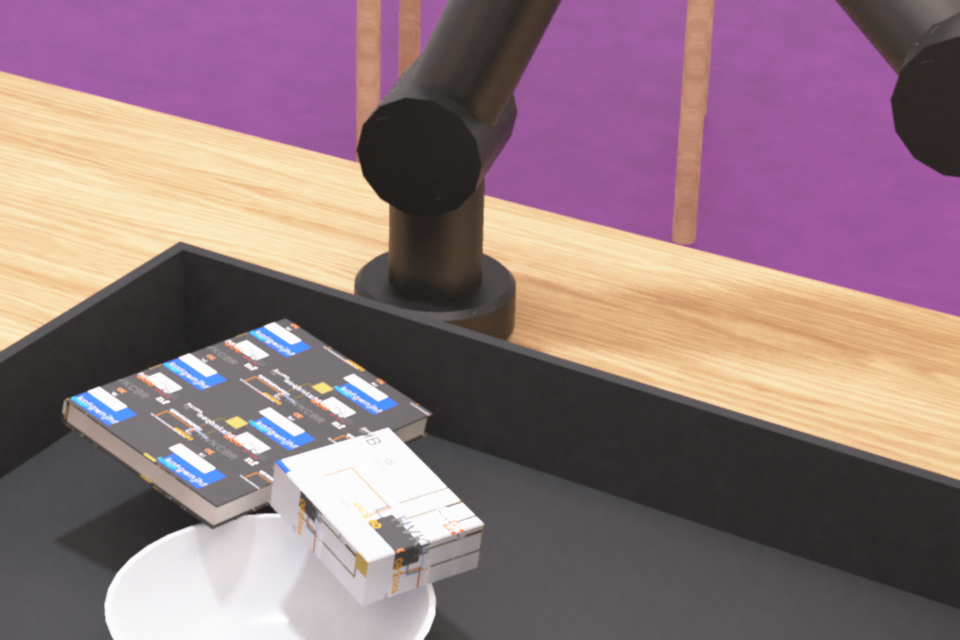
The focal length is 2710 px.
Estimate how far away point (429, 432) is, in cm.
158.1
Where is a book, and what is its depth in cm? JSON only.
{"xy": [237, 417], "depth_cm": 146.9}
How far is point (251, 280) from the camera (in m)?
1.607
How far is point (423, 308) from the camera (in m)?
1.654
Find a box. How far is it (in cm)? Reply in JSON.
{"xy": [376, 516], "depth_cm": 135.5}
